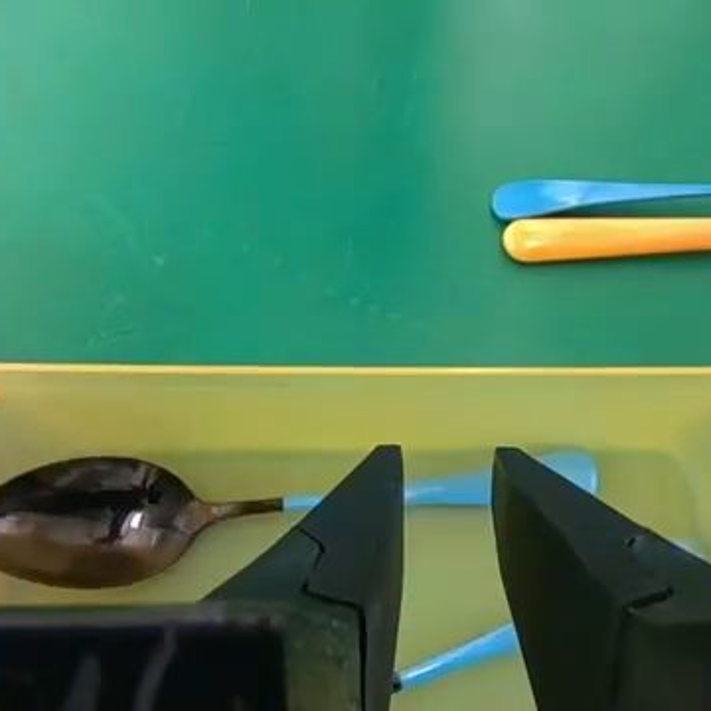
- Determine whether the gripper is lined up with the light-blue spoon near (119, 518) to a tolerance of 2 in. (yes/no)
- no
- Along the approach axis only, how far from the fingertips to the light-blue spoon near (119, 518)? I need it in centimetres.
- ~6.6 cm
